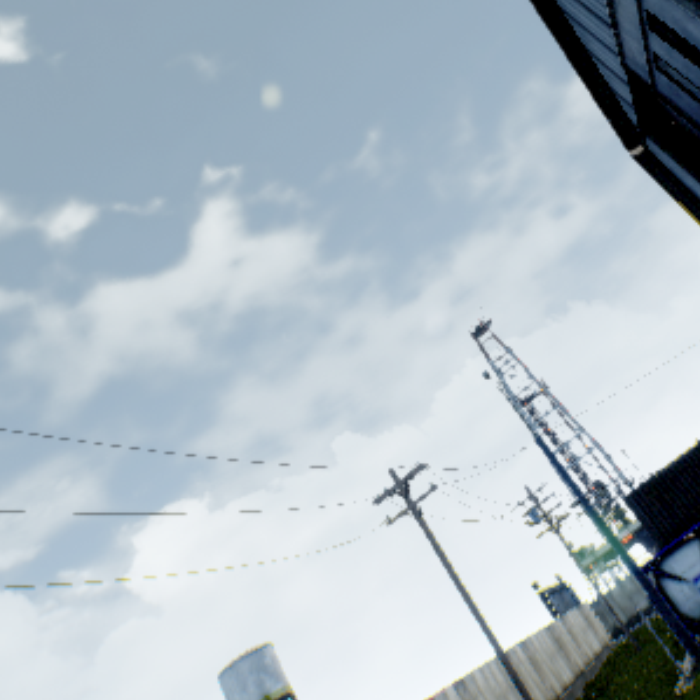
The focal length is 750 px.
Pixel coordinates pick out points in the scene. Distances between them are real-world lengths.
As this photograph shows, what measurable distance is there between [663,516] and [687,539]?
14293mm

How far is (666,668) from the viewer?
1165 inches

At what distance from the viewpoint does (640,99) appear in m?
18.3

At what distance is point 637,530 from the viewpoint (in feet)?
277

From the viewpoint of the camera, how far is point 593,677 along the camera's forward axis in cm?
4976

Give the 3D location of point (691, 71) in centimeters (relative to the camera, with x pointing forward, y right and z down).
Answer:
(1353, 653, -537)

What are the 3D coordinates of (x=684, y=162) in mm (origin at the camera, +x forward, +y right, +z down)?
(18626, 8567, -4919)

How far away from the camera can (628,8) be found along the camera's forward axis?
44.7 ft

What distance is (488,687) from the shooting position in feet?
116

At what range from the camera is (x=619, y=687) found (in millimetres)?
34973

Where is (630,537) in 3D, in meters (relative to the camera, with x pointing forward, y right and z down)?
(84.64, 29.40, 18.16)

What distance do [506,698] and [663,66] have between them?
94.9ft

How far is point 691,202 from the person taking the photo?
21.1 metres

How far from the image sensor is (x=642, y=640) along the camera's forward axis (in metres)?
50.6
